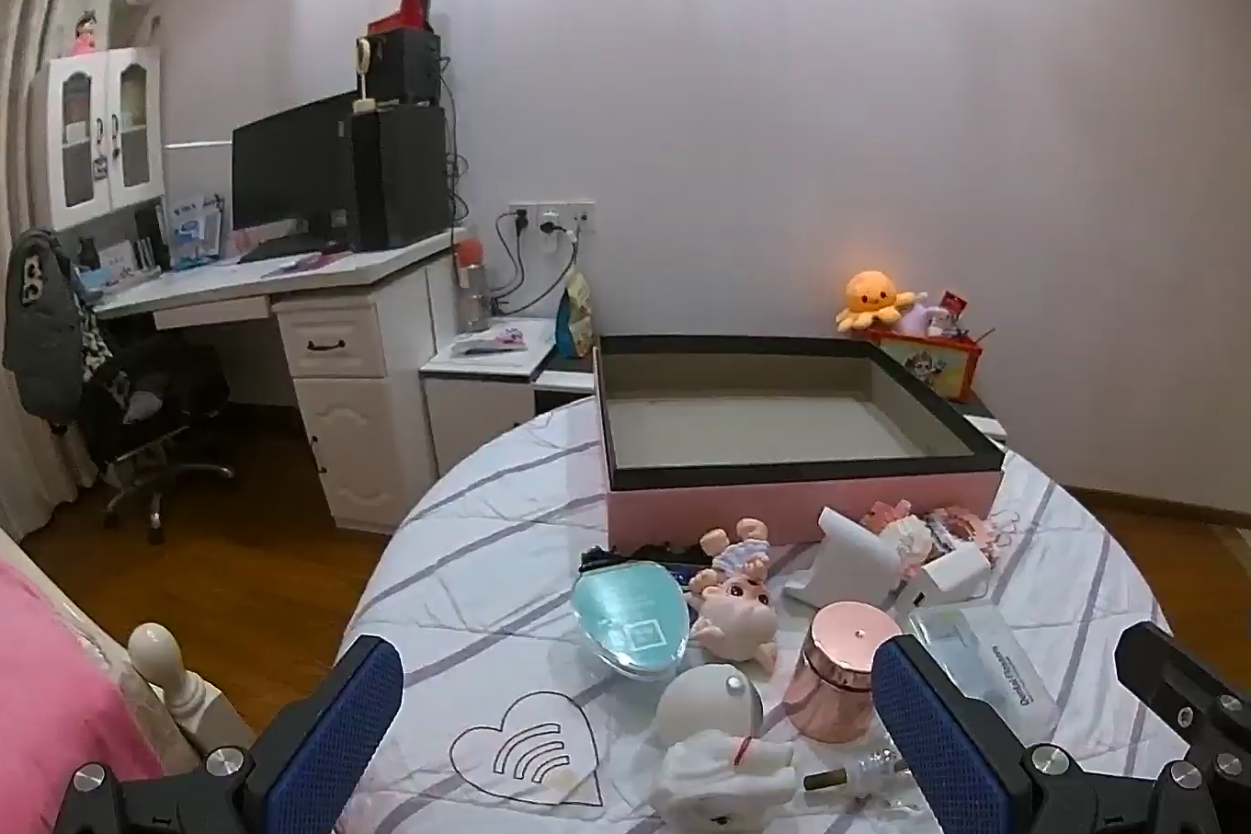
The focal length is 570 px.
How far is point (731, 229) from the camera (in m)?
1.398
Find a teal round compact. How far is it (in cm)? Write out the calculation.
Location: (632, 608)
Endpoints: (585, 634), (687, 611)
Size in pixels = √((687 - 585)² + (634 - 611)²) = 105 px
Actual size ≈ 4.9 cm
Depth = focal length × actual size / size in pixels = 570 × 4.9 / 105 = 26.6 cm
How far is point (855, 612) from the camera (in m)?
0.236
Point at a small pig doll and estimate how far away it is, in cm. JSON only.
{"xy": [734, 624], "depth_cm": 26.0}
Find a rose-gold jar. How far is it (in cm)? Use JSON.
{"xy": [826, 699], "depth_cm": 22.0}
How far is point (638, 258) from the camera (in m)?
1.480
